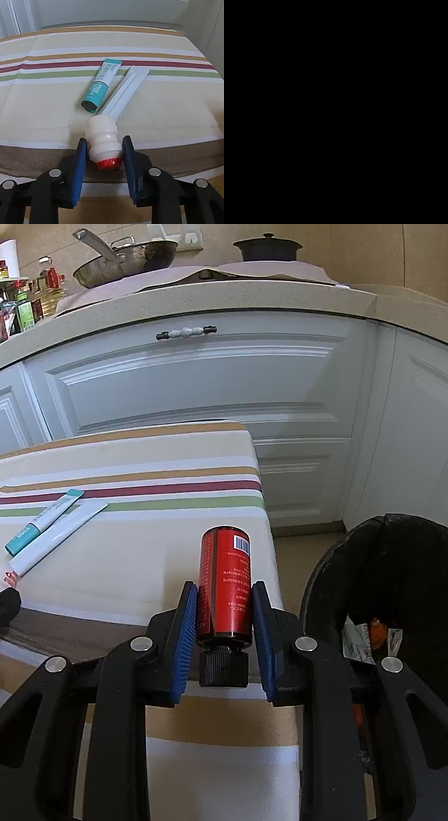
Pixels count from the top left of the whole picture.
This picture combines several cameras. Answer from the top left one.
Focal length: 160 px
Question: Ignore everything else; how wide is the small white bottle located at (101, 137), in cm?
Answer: about 2.3 cm

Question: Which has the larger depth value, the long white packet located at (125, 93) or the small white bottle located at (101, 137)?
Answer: the long white packet

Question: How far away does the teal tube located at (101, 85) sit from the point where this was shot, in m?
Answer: about 0.157 m

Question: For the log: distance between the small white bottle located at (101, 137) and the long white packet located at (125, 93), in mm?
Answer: about 60 mm

